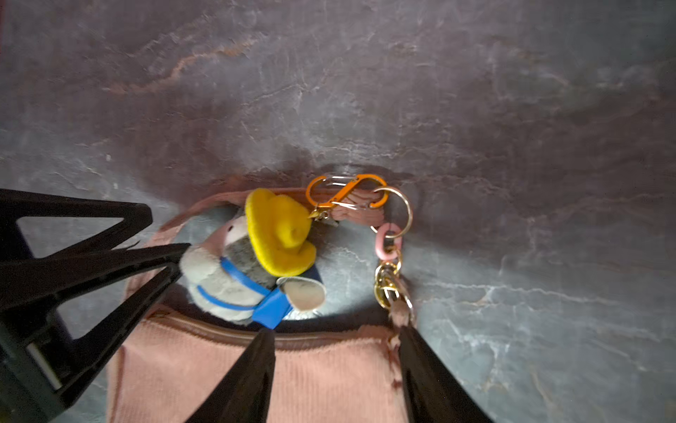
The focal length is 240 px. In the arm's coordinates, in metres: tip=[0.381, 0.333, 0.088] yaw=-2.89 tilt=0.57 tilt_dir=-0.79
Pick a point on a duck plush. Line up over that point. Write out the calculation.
Duck plush: at (252, 275)
Where the gripper would land: (367, 287)
Offset right in the picture ≈ -0.057 m
Offset up in the picture ≈ 0.016 m
Picture right, in the arm's axes = (cos(yaw), sin(yaw)) = (cos(-2.89), sin(-2.89)) = (-0.969, -0.249)
Picture up, in the arm's axes = (-sin(yaw), cos(yaw)) = (0.249, -0.969)
Move = offset right * picture right + offset up * picture up = -0.057 * (-0.969, -0.249) + 0.016 * (0.249, -0.969) = (0.059, -0.001) m
New position = tip + move = (0.381, 0.333) + (0.059, -0.001) = (0.440, 0.332) m
Distance to move = sqrt(0.059^2 + (-0.001)^2) = 0.059 m
Lined up to begin with (within 0.02 m)? 0.059 >= 0.02, so no
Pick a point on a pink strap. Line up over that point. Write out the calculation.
Pink strap: at (386, 256)
Where the gripper would land: (367, 287)
Offset right in the picture ≈ 0.013 m
Offset up in the picture ≈ 0.022 m
Picture right, in the arm's axes = (cos(yaw), sin(yaw)) = (cos(-2.89), sin(-2.89)) = (-0.969, -0.249)
Picture up, in the arm's axes = (-sin(yaw), cos(yaw)) = (0.249, -0.969)
Move = offset right * picture right + offset up * picture up = 0.013 * (-0.969, -0.249) + 0.022 * (0.249, -0.969) = (-0.007, -0.025) m
New position = tip + move = (0.381, 0.333) + (-0.007, -0.025) = (0.374, 0.308) m
Distance to move = sqrt((-0.007)^2 + (-0.025)^2) = 0.026 m
Lined up to begin with (within 0.02 m)? 0.026 >= 0.02, so no
